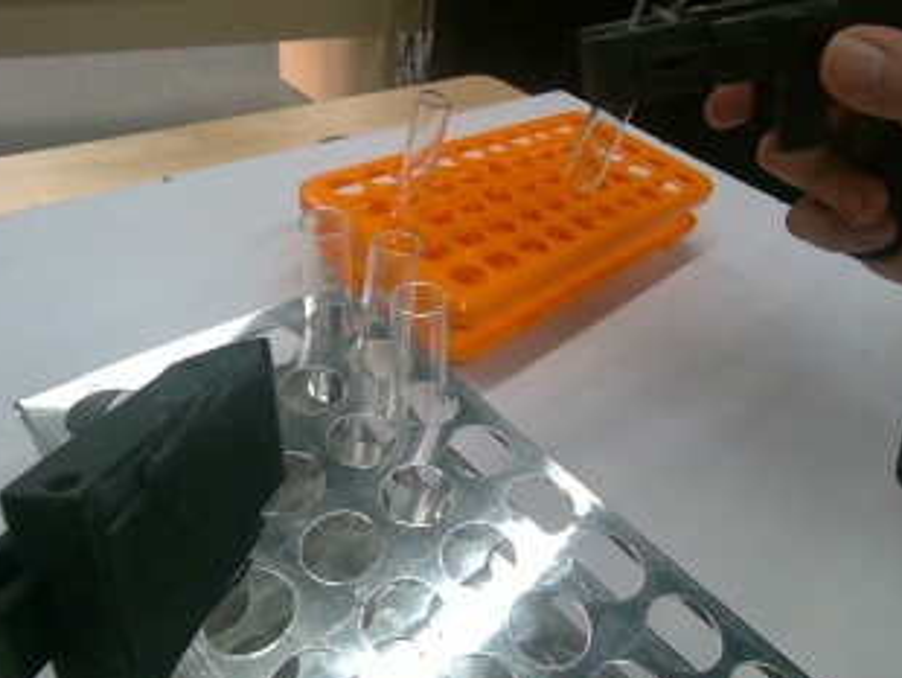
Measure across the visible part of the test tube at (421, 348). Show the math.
True size ≈ 4.1 cm
Opposite edges: (418, 283), (426, 422)
Size in pixels = √((426 − 418)² + (422 − 283)²) = 139 px
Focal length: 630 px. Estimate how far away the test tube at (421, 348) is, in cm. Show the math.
Distance = focal length × true size ÷ size in pixels = 630 × 4.1 ÷ 139 = 18.6 cm
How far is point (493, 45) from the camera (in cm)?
142.1
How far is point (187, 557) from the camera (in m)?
0.066
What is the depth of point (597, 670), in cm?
14.0
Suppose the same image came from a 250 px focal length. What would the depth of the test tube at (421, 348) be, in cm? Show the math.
Distance = focal length × true size ÷ size in pixels = 250 × 4.1 ÷ 139 = 7.4 cm
